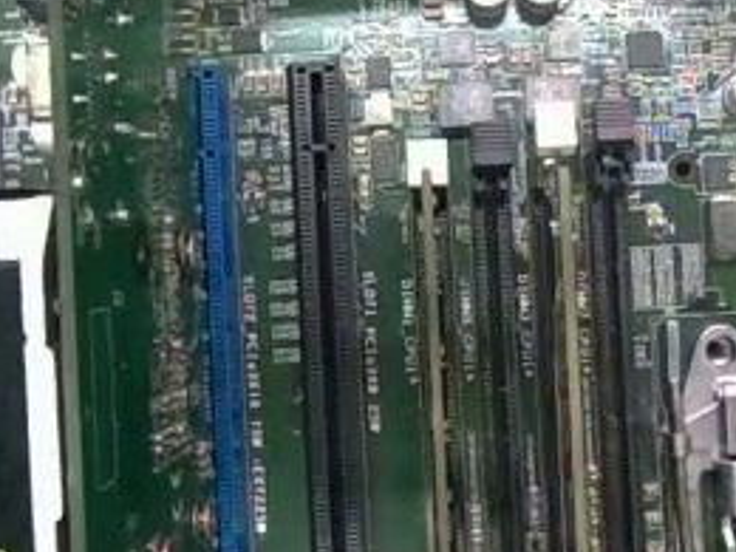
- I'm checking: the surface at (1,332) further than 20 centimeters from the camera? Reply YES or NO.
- NO
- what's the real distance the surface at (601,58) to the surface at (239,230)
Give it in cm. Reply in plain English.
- The estimated distance from the surface at (239,230) to the surface at (601,58) is 7.0 centimeters.
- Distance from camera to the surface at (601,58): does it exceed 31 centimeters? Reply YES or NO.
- NO
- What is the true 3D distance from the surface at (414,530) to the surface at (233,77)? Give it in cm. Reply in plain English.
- distance from the surface at (414,530) to the surface at (233,77) is roughly 8.5 centimeters
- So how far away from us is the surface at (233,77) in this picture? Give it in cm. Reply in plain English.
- The image puts the surface at (233,77) at a depth of 20.0 centimeters.
